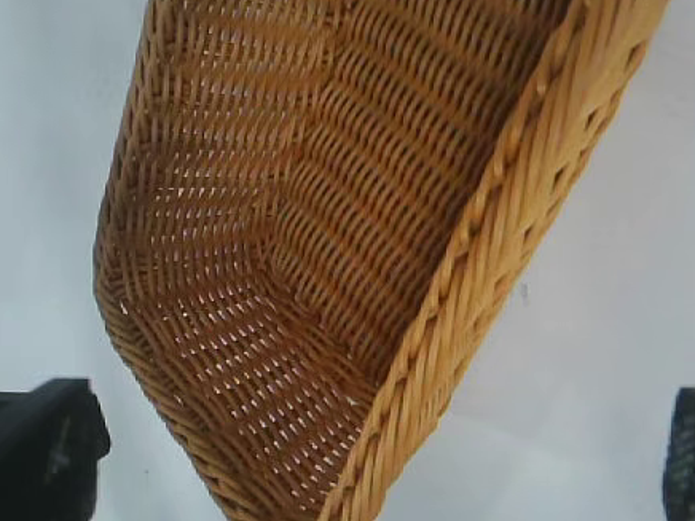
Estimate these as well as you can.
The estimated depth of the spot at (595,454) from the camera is 29.3 cm.
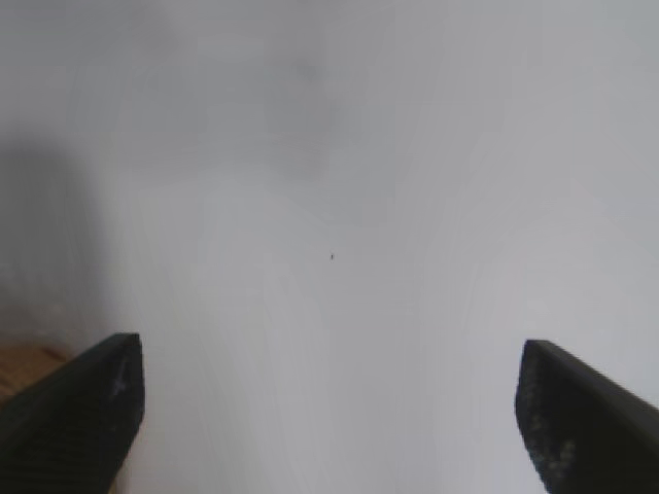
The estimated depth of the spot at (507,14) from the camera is 28.2 cm.
